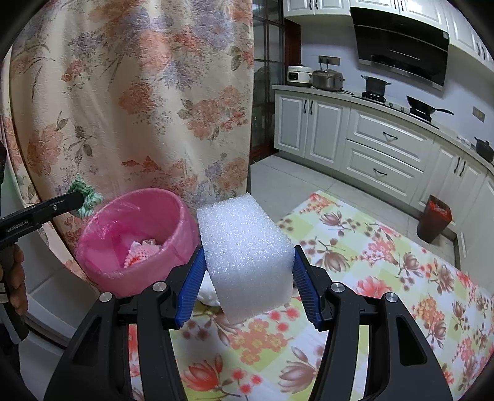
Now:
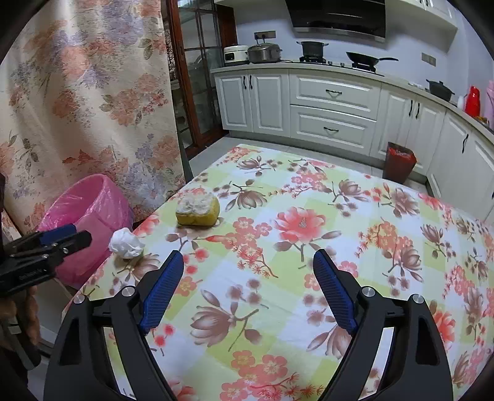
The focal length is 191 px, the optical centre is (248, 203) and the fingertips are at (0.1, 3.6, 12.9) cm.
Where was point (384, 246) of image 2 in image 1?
[426, 318]
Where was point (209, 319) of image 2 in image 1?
[297, 371]
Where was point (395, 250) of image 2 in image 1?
[432, 322]
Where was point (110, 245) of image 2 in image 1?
[198, 293]
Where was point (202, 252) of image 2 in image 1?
[293, 311]
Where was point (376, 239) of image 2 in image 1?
[422, 312]
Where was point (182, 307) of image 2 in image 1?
[271, 361]
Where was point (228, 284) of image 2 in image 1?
[316, 343]
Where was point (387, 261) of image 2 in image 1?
[426, 331]
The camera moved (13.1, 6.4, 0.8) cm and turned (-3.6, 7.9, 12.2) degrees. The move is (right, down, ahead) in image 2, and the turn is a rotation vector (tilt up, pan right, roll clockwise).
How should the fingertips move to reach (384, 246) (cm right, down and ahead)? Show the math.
In image 1: (426, 318)
Lens distortion: too large to triangulate
Depth ≈ 22.7 cm
Right of the camera ≈ 20.4 cm
Down from the camera ≈ 6.3 cm
Offset = (right, down, depth) − fingertips = (20.4, 6.3, 22.7) − (0.1, 3.6, 12.9) = (20.3, 2.7, 9.8) cm
Between the fingers? no
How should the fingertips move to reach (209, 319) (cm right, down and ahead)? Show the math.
In image 1: (297, 371)
Lens distortion: too large to triangulate
Depth ≈ 19.0 cm
Right of the camera ≈ -4.5 cm
Down from the camera ≈ 13.4 cm
Offset = (right, down, depth) − fingertips = (-4.5, 13.4, 19.0) − (0.1, 3.6, 12.9) = (-4.6, 9.8, 6.1) cm
Between the fingers? no
